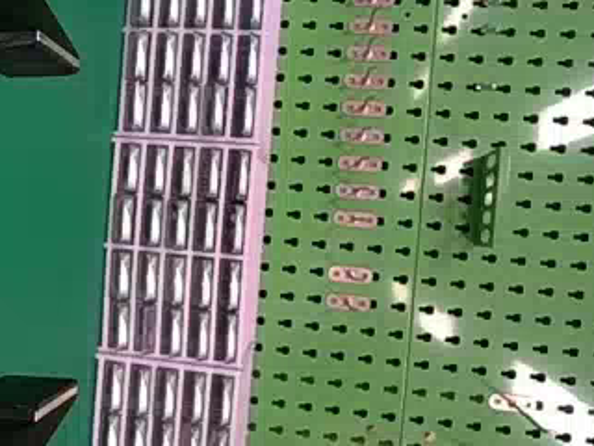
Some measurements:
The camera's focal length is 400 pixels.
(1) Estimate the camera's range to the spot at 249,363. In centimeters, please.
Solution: 69.5 cm.
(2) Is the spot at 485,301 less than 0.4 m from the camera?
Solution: No.
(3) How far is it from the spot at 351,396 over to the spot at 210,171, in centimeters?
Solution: 46.9 cm.
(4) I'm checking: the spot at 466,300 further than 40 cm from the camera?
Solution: Yes.
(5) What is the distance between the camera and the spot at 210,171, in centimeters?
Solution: 57.7 cm.
